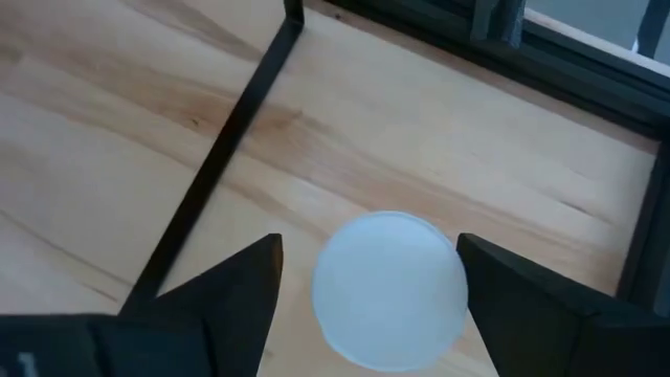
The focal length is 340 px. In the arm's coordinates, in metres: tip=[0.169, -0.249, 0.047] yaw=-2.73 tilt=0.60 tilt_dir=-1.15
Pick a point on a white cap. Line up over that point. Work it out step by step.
White cap: at (389, 284)
Going straight down, the gripper lands at: (372, 248)
Gap right in the picture ~ 0.005 m
Gap up in the picture ~ -0.011 m
Picture right, in the arm's axes = (cos(yaw), sin(yaw)) = (cos(-2.73), sin(-2.73)) = (-0.916, -0.400)
Picture up, in the arm's axes = (-sin(yaw), cos(yaw)) = (0.400, -0.916)
Move = gap right * picture right + gap up * picture up = 0.005 * (-0.916, -0.400) + (-0.011) * (0.400, -0.916) = (-0.009, 0.008) m
Goal = tip + move = (0.169, -0.249) + (-0.009, 0.008) = (0.160, -0.241) m
Length of the move = sqrt((-0.009)**2 + 0.008**2) = 0.012 m
Lined up already (within 0.02 m)? 0.012 < 0.02, so yes
